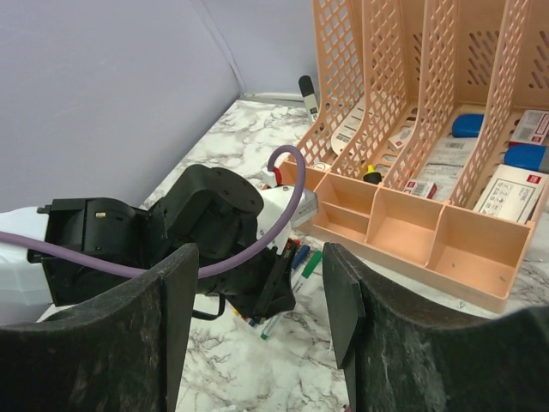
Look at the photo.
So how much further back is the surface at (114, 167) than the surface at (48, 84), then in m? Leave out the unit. 0.128
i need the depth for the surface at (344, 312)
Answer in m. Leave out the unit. 0.107
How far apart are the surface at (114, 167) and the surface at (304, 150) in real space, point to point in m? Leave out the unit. 0.429
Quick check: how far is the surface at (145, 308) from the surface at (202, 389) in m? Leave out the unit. 0.425
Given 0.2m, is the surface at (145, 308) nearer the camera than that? Yes
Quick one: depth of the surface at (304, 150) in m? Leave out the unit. 0.548
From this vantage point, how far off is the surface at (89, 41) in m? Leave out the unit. 0.620
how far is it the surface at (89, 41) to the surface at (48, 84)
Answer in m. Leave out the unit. 0.110
